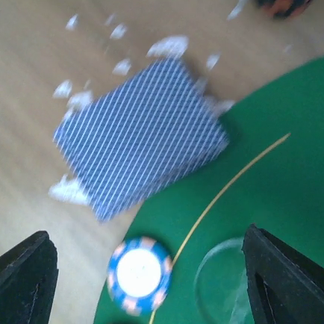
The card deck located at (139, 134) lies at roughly 178 millimetres from the camera.
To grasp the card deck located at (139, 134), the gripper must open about 67 millimetres.
